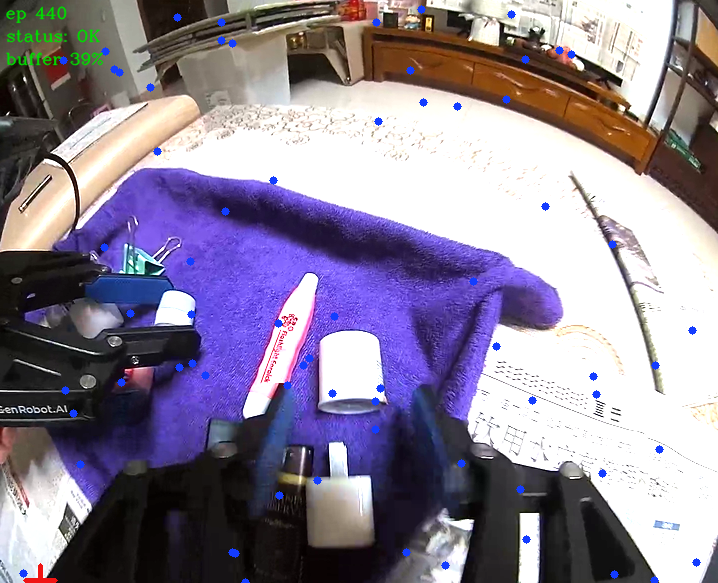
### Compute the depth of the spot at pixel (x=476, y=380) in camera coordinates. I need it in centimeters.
11.5

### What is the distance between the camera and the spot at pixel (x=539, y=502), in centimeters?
6.0

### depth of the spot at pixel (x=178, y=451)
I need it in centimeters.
12.3

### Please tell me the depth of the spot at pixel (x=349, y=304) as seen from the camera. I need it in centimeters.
17.2

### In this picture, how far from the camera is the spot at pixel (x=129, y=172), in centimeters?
31.6

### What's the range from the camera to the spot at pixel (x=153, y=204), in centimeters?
23.1

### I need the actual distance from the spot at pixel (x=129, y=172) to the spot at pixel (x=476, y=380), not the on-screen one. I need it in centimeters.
46.3

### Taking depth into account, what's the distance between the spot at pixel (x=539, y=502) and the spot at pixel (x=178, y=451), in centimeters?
16.0

